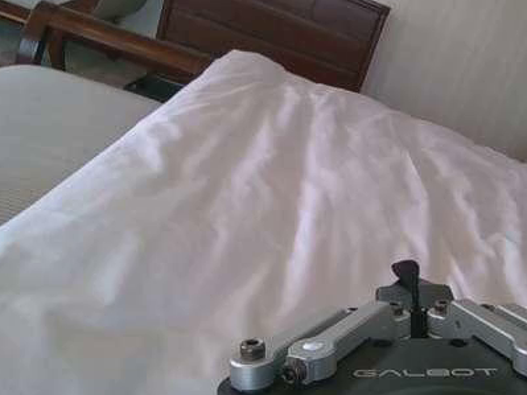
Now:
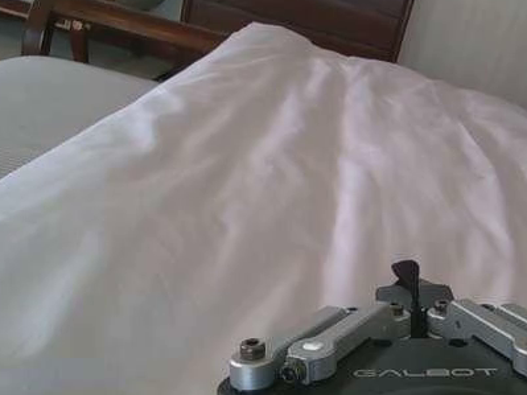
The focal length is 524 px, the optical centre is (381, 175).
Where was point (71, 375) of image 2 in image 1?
[130, 320]
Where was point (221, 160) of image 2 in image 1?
[211, 180]
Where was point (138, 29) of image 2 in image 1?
[126, 47]
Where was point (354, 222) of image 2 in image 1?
[311, 233]
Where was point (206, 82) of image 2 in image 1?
[197, 111]
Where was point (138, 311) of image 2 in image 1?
[163, 285]
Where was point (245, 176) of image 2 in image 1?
[230, 194]
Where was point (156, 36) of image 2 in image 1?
[143, 54]
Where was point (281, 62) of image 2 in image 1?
[258, 91]
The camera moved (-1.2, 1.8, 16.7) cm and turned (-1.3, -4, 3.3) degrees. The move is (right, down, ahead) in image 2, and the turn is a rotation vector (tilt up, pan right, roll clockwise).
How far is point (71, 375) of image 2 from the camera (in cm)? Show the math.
In image 1: (130, 320)
Lens distortion: small
Without the rotation = (130, 320) rotated by (1.3, 4, -3.3) degrees = (183, 316)
Shift in x = 183 - 71 = 112 px
Pixels from centre = 183 - 381 = -198 px
Depth = (focal length * move right - pixels from centre * move ahead) / shift = (524 * (-1.2) - (-198) * 16.7) / 112 = (-628.8 - (-3306.6)) / 112 = 2677.8 / 112 = 23.9 cm
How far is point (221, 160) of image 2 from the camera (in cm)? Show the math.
In image 1: (211, 180)
Lens distortion: small
Without the rotation = (211, 180) rotated by (1.3, 4, -3.3) degrees = (251, 177)
Shift in x = 251 - 221 = 30 px
Pixels from centre = 251 - 381 = -130 px
Depth = (focal length * move right - pixels from centre * move ahead) / shift = (524 * (-1.2) - (-130) * 16.7) / 30 = (-628.8 - (-2171)) / 30 = 1542.2 / 30 = 51.4 cm
